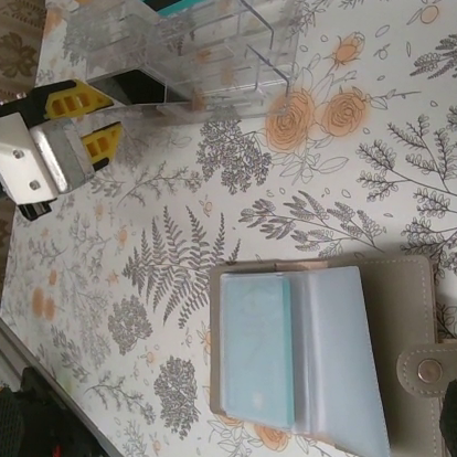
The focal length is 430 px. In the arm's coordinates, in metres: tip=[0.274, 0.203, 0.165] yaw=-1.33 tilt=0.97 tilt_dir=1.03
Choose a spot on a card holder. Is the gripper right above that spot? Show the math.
Card holder: pixel (416, 367)
Going straight down, the gripper lands at: (444, 359)
Gap right in the picture ≈ -0.010 m
Gap up in the picture ≈ -0.003 m
Picture right, in the arm's axes = (cos(yaw), sin(yaw)) = (cos(-1.33), sin(-1.33)) = (0.238, -0.971)
Picture up, in the arm's axes = (-sin(yaw), cos(yaw)) = (0.971, 0.238)
Move = gap right × picture right + gap up × picture up = -0.010 × (0.238, -0.971) + (-0.003) × (0.971, 0.238) = (-0.005, 0.009) m
Goal = tip + move = (0.274, 0.203) + (-0.005, 0.009) = (0.269, 0.212) m
Length of the move = √((-0.005)² + 0.009²) = 0.010 m
Lined up (within 0.02 m)? 0.010 < 0.02, so yes
